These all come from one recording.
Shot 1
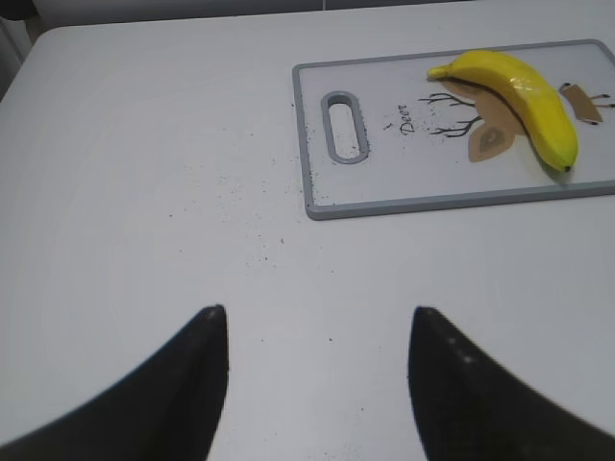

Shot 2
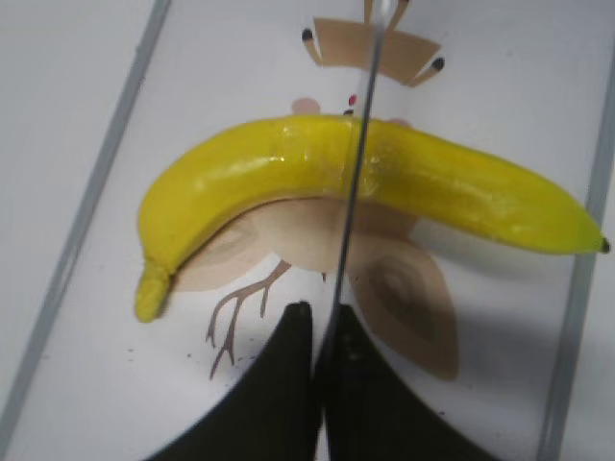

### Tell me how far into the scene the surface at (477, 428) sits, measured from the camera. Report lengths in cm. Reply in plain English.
From where the picture was taken, the surface at (477, 428) is about 18.9 cm away.

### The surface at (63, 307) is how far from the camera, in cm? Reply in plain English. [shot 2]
The surface at (63, 307) has a depth from the camera of 21.0 cm.

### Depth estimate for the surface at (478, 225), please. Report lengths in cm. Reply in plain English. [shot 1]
In camera coordinates, the surface at (478, 225) has a depth of 40.2 cm.

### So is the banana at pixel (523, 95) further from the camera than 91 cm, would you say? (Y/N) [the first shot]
N

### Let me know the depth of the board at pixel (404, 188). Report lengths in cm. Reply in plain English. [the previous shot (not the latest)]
Looking through the camera, the board at pixel (404, 188) is about 42.8 cm away.

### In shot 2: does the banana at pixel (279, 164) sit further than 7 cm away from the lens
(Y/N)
Y

